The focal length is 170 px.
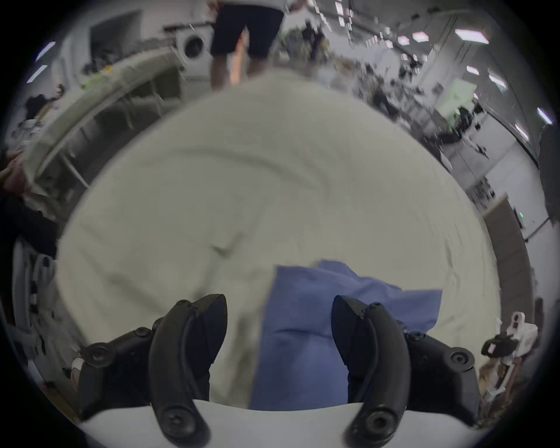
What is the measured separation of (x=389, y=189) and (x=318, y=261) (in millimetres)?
282

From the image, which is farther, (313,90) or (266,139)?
(313,90)

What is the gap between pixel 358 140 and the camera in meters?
0.428

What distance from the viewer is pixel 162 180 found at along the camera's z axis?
7.67 inches

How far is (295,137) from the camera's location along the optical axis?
33.2cm

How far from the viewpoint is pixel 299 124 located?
0.377m

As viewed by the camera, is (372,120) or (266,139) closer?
(266,139)

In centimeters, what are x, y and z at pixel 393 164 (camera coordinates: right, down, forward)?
(35.7, -19.1, 42.0)

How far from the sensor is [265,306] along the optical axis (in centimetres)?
15.3

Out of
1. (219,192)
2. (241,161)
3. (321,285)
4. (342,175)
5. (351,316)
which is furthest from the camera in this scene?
(342,175)

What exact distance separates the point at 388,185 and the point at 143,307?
492mm

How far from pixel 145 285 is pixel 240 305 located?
103 mm

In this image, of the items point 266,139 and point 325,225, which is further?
point 266,139

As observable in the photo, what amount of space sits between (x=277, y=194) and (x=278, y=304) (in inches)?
5.65

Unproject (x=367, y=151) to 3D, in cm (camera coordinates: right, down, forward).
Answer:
(25.0, -21.0, 40.2)

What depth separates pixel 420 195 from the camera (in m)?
0.380

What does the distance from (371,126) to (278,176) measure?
0.622 m

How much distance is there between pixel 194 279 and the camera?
5.85 inches

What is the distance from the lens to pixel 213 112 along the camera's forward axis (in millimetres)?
326

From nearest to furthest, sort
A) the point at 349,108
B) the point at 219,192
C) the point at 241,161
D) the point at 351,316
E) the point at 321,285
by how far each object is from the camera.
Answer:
the point at 351,316 < the point at 321,285 < the point at 219,192 < the point at 241,161 < the point at 349,108

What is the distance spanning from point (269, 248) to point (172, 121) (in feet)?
1.207

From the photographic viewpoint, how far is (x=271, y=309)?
5.97 inches

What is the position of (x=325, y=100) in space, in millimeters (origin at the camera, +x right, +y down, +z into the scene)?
(204, -559, 591)
